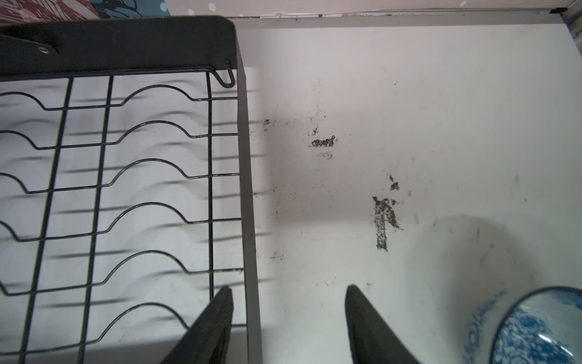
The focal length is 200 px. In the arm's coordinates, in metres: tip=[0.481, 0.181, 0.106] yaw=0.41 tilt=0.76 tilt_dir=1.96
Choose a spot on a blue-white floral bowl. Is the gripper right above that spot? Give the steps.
Blue-white floral bowl: at (532, 331)
Going straight down, the gripper lands at: (285, 271)
Error right in the image ≈ 0.195 m
Error up in the image ≈ -0.042 m
Image right, in the arm's axes = (cos(yaw), sin(yaw)) = (cos(0.41), sin(0.41)) = (0.917, 0.399)
Image up, in the arm's axes = (-sin(yaw), cos(yaw)) = (-0.399, 0.917)
Move = error right · image right + error up · image up = 0.195 · (0.917, 0.399) + (-0.042) · (-0.399, 0.917) = (0.196, 0.039) m
Target = tip + move = (0.481, 0.181) + (0.196, 0.039) = (0.677, 0.220) m
Distance to move = √(0.196² + 0.039²) = 0.200 m
Lined up (within 0.02 m)? 0.200 ≥ 0.02, so no
